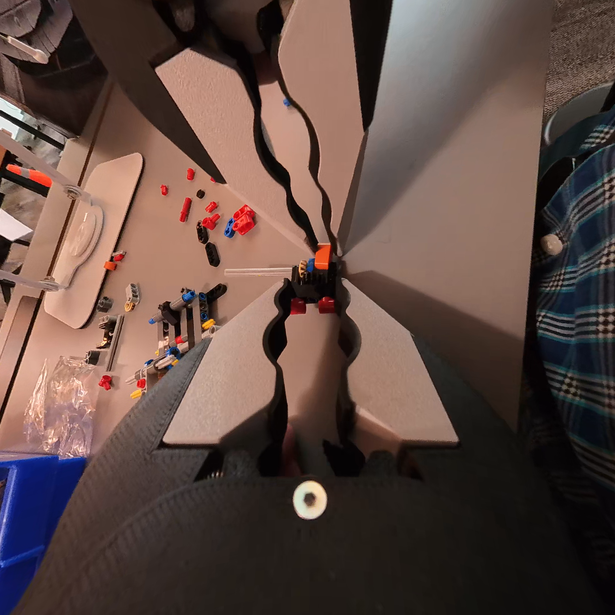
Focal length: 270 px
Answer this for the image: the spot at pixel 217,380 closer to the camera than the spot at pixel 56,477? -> Yes
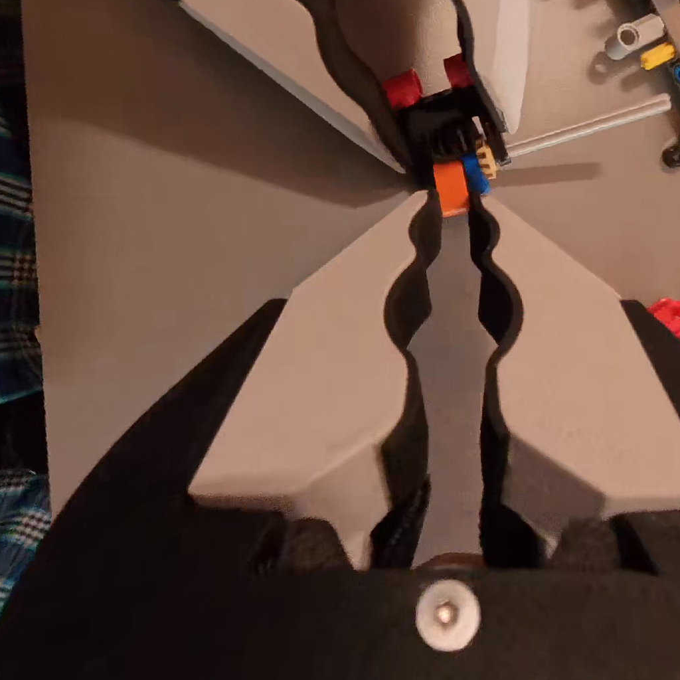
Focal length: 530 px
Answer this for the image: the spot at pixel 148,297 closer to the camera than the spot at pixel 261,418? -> No
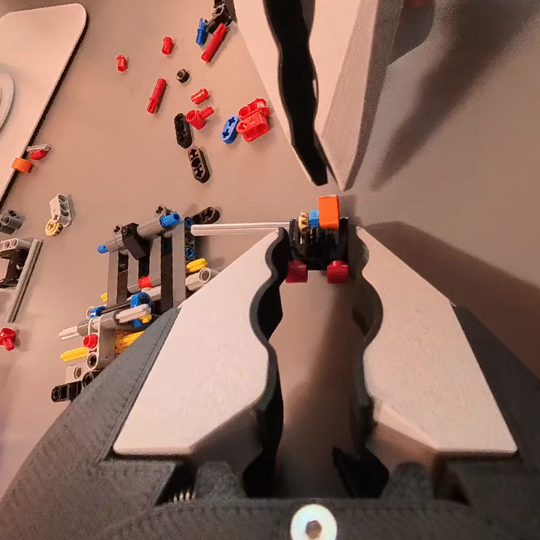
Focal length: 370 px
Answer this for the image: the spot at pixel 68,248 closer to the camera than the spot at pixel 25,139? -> Yes
